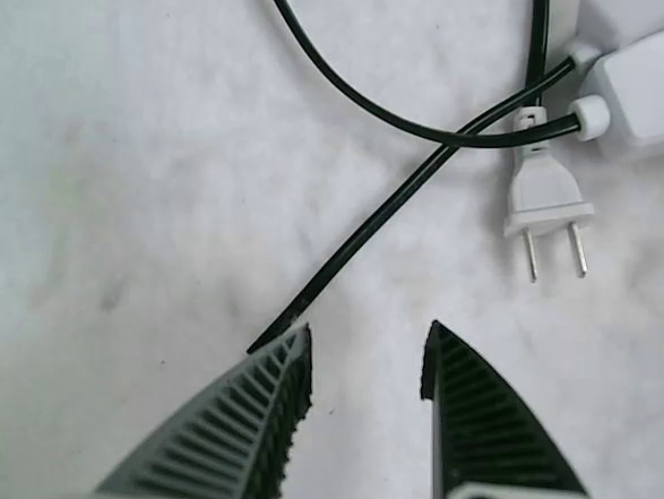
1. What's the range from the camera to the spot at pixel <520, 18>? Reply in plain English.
I'd say 0.142 meters.
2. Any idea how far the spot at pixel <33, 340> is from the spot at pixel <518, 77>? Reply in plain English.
Estimated: 0.159 meters.
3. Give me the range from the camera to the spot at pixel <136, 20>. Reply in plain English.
0.155 meters, roughly.
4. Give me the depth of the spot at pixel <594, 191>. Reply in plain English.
Depth: 0.137 meters.
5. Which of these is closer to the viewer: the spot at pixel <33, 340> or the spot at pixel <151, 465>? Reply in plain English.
The spot at pixel <151, 465> sits closer.
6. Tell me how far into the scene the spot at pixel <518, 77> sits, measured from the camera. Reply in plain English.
Roughly 0.141 meters.
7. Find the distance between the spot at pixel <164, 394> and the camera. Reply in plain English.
Roughly 0.148 meters from the viewpoint.
